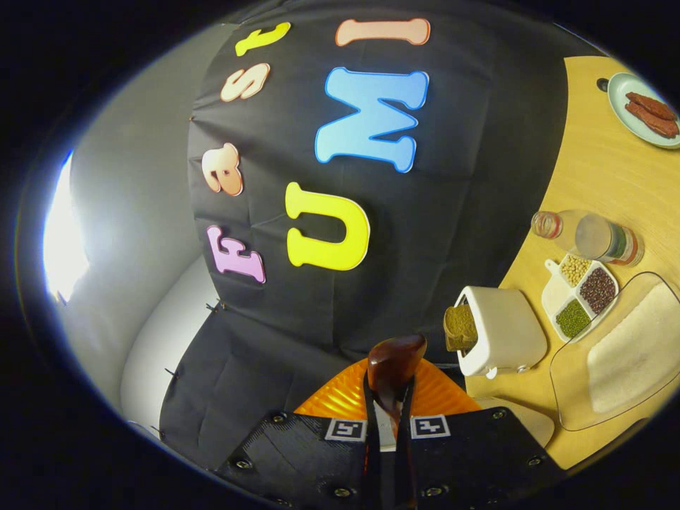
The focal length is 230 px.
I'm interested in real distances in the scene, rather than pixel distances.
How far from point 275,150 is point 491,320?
0.800 metres

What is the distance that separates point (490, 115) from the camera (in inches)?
14.60

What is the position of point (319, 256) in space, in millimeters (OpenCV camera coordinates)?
(-71, 7, 798)

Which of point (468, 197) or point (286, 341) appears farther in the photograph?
point (286, 341)

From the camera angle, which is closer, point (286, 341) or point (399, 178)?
point (399, 178)

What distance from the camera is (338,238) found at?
0.750 m

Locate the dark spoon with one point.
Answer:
(395, 360)

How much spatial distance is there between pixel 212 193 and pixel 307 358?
3.089 ft

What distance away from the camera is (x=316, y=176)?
0.659 meters

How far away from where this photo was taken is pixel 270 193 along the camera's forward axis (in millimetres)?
748

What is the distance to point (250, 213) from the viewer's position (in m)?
0.825

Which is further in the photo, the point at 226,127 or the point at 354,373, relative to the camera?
the point at 226,127

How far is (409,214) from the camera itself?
0.623m

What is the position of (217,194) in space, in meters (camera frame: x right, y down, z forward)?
(-0.543, -0.289, 0.852)

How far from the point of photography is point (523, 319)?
1.096 feet

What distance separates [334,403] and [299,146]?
71.5cm

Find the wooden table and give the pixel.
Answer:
(611, 183)

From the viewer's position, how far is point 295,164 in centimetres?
66.1

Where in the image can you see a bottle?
[590, 238]

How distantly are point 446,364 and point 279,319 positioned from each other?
771 millimetres
